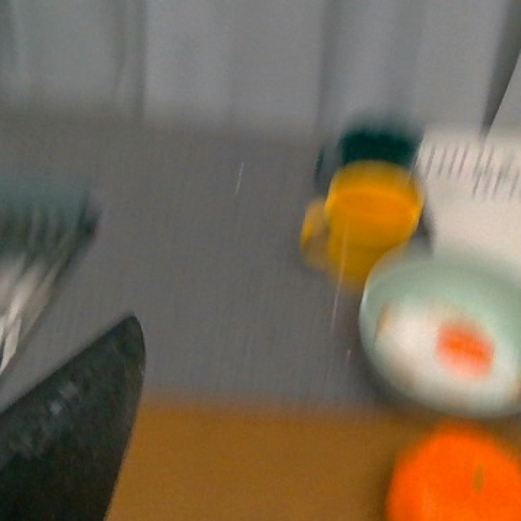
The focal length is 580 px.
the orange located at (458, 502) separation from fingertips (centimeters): 22.2
